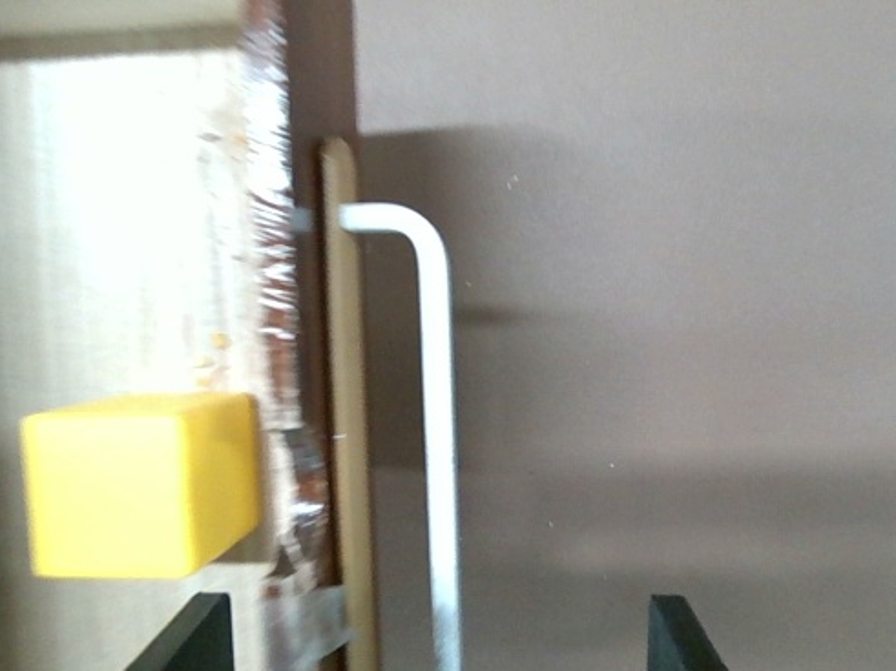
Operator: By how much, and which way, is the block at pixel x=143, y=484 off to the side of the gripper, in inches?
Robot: 3.5 left
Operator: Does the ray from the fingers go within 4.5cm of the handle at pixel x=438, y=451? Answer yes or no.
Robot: Yes.
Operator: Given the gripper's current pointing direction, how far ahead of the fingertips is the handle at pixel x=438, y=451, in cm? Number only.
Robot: 5.5
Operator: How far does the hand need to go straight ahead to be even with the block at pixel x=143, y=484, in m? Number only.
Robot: 0.043
